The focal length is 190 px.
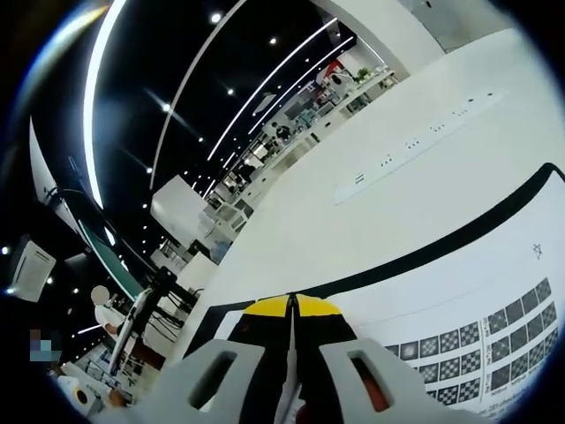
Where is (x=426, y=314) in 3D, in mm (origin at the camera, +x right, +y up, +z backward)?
(62, -44, -59)

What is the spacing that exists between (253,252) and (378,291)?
294 millimetres

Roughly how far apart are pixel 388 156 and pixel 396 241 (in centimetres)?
14.4

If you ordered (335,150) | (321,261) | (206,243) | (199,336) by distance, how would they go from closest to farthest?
1. (321,261)
2. (199,336)
3. (335,150)
4. (206,243)

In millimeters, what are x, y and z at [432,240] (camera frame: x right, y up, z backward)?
(88, -15, -90)

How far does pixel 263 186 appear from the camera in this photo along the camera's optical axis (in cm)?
258.2

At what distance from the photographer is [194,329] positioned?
28.8 centimetres

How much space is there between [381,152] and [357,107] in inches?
168.67

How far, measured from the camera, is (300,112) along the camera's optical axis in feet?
16.10

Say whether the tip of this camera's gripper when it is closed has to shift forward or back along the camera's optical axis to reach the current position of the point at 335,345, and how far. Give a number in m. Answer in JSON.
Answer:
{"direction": "back", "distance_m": 0.069}

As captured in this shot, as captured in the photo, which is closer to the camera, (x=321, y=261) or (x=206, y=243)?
(x=321, y=261)

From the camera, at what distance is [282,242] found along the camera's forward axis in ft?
0.93

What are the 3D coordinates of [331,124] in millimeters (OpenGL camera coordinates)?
(467, 1017, -1858)

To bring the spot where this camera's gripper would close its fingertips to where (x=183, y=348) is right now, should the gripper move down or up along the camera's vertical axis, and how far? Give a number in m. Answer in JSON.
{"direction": "down", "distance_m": 0.204}

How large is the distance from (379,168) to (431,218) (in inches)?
4.95

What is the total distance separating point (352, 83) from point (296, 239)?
425.8 centimetres

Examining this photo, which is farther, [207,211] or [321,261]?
[207,211]

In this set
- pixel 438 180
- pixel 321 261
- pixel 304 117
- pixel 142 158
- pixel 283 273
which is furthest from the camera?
pixel 304 117

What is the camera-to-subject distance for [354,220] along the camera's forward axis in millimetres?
178

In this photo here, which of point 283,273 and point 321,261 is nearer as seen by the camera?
point 321,261

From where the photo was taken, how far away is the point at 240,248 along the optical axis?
0.47 m

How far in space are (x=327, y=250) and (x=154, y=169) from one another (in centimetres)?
432.7

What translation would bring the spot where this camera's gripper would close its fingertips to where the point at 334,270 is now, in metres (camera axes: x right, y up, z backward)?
(0.033, 0.016, -0.022)

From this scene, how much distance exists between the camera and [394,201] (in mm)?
147

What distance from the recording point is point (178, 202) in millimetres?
3927

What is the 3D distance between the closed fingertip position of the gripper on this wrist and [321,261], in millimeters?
56

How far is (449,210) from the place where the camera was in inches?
3.56
